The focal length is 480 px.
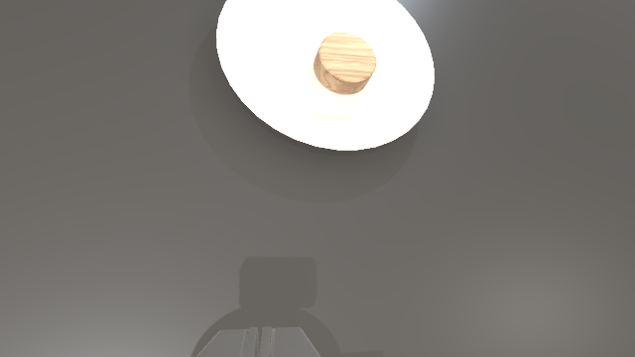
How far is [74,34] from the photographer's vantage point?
14.20 inches

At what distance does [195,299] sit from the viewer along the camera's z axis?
308 mm

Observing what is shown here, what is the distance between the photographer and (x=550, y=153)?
43.5 centimetres

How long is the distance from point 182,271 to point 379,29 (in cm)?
26.9

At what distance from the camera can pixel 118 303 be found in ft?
0.97

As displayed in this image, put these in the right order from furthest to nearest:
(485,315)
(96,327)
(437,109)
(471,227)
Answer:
(437,109) > (471,227) > (485,315) > (96,327)

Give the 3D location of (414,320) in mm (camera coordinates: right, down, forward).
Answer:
(69, 101, 340)

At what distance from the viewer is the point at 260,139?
1.199 feet

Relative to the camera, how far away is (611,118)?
474 millimetres

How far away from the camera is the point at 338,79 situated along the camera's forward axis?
0.38 meters

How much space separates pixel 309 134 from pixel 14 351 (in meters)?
0.23

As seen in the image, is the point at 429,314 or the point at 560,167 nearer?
the point at 429,314

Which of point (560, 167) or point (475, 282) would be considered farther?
point (560, 167)

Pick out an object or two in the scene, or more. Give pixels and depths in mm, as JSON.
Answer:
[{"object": "cylinder", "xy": [344, 63], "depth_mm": 383}, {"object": "plate", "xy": [289, 82], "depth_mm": 388}]

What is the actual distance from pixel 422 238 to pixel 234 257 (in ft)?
0.47

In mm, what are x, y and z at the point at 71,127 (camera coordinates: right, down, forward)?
(-171, -36, 332)

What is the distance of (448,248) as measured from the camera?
37.0cm

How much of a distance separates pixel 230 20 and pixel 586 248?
35.1cm
